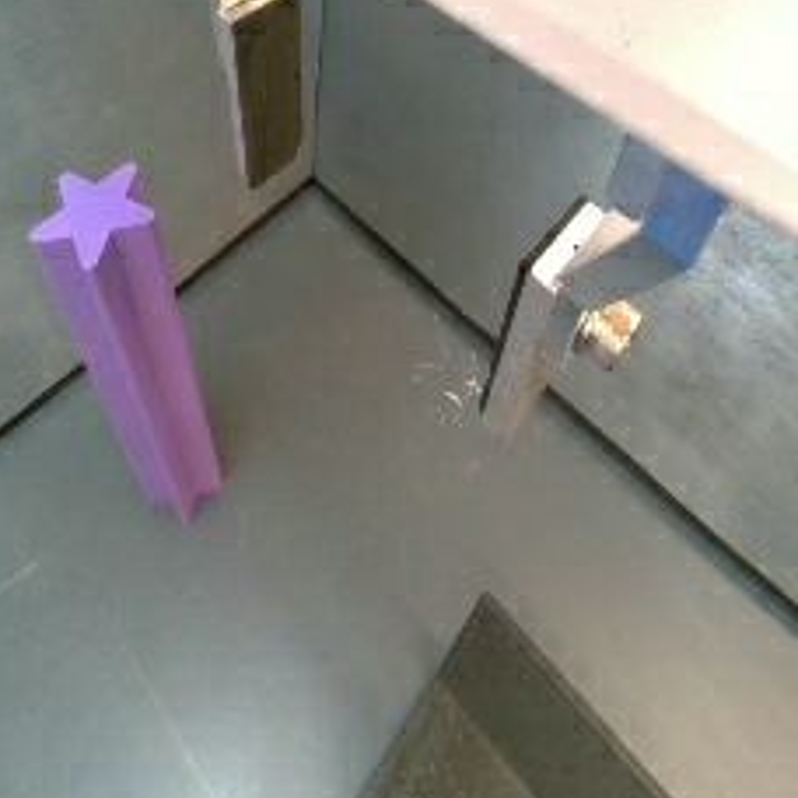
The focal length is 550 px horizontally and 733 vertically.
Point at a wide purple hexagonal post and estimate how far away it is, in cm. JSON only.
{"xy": [103, 257], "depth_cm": 18.9}
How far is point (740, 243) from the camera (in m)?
0.285
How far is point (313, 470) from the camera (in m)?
0.319
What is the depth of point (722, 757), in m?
0.251
